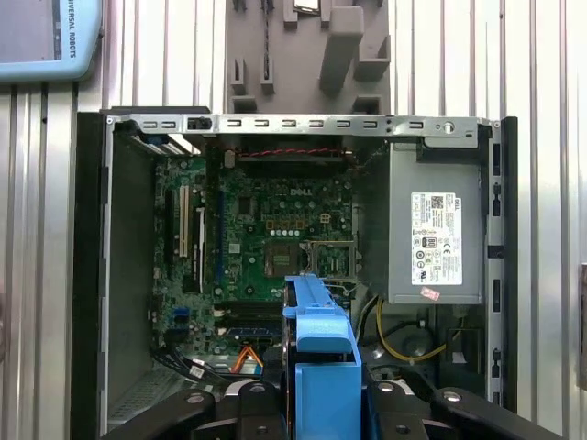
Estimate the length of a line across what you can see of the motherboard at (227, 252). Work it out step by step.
Physical size ≈ 24.4 cm
Edge pixels: (154, 250), (356, 257)
Size in the image = √((356 - 154)² + (257 - 250)²) = 202 px
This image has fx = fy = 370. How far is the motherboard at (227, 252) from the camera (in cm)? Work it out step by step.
Distance = focal length · physical size / size in the image = 370 · 24.4 / 202 = 44.7 cm
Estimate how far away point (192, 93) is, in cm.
47.1
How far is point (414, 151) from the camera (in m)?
0.308
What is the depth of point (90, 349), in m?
0.289
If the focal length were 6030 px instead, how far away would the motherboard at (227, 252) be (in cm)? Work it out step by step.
Distance = focal length · physical size / size in the image = 6030 · 24.4 / 202 = 728.4 cm
